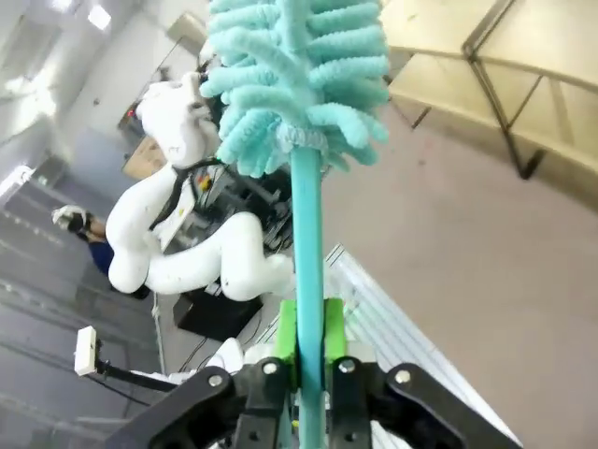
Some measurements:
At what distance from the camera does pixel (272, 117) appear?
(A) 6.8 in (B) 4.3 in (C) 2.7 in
(B)
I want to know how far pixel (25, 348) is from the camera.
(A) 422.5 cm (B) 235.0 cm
(B)
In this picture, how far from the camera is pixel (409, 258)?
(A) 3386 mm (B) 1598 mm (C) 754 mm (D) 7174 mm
(C)
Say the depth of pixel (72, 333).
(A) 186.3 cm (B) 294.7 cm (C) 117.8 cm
(B)
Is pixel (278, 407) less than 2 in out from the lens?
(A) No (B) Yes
(A)
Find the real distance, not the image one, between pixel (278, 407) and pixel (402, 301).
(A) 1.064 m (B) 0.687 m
(B)
